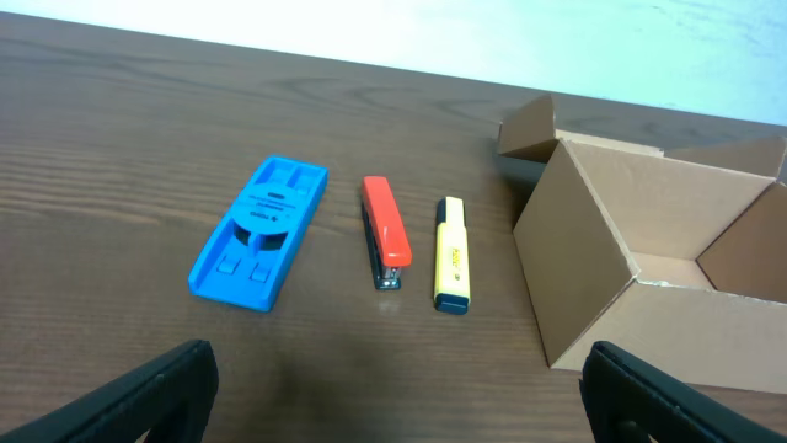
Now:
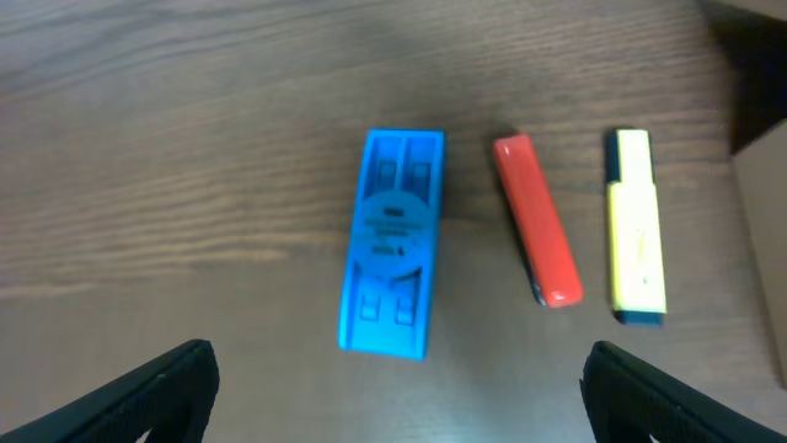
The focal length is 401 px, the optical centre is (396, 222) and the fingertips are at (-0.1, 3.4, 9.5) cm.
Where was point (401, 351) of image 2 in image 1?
[247, 301]
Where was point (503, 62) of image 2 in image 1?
[378, 156]
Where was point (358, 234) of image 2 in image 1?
[241, 202]
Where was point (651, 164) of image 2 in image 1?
[464, 218]
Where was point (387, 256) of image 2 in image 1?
[262, 219]
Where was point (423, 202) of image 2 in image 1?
[302, 197]
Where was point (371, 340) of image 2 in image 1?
[221, 289]
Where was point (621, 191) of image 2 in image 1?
[445, 227]
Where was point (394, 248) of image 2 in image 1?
[269, 216]
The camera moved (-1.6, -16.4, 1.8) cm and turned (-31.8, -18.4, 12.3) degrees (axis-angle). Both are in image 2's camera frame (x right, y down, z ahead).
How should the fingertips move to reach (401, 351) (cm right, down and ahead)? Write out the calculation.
Match in image 1: (247, 301)
Lens distortion: small
Without the rotation = (247, 301) rotated by (31.8, 18.4, -12.3) degrees = (377, 89)
Parallax in y = 89 - 351 = -262 px
Pixels from centre = 89 - 222 = -133 px
Depth = (focal length * move down - pixels from centre * move ahead) / parallax = (401 * (-16.4) - (-133) * 1.8) / (-262) = (-6576.4 - (-239.4)) / (-262) = -6337 / (-262) = 24.2 cm
Right of the camera = (x - centre x) * depth / focal length = (401 - 396) * 24.2 / 401 = 0.3 cm
Down from the camera = (y - centre y) * depth / focal length = (351 - 222) * 24.2 / 401 = 7.8 cm
From the fingertips = (right, down, depth) - fingertips = (0.3, 7.8, 24.2) - (-0.1, 3.4, 9.5) = (0.4, 4.4, 14.7) cm
Between the fingers? no
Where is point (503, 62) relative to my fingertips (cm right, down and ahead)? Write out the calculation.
Match in image 1: (378, 156)
Lens distortion: small
Without the rotation = (378, 156) rotated by (31.8, 18.4, -12.3) degrees = (478, -146)
Parallax in y = -146 - 62 = -208 px
Pixels from centre = -146 - 222 = -368 px
Depth = (focal length * move down - pixels from centre * move ahead) / parallax = (401 * (-16.4) - (-368) * 1.8) / (-208) = (-6576.4 - (-662.4)) / (-208) = -5914 / (-208) = 28.4 cm
Right of the camera = (x - centre x) * depth / focal length = (503 - 396) * 28.4 / 401 = 7.6 cm
Down from the camera = (y - centre y) * depth / focal length = (62 - 222) * 28.4 / 401 = -11.3 cm
From the fingertips = (right, down, depth) - fingertips = (7.6, -11.3, 28.4) - (-0.1, 3.4, 9.5) = (7.7, -14.7, 18.9) cm
Between the fingers? no
